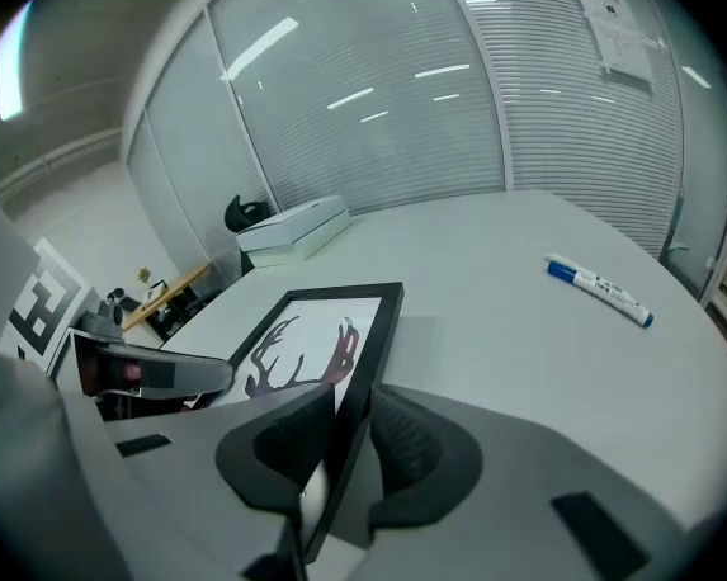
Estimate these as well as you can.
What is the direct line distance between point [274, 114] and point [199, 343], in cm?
104.9 cm

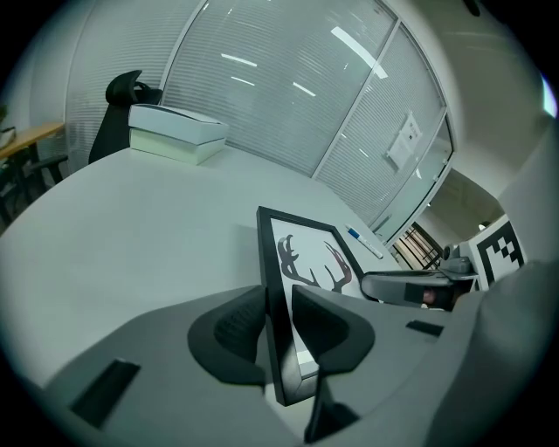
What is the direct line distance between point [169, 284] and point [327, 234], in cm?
21.1 cm

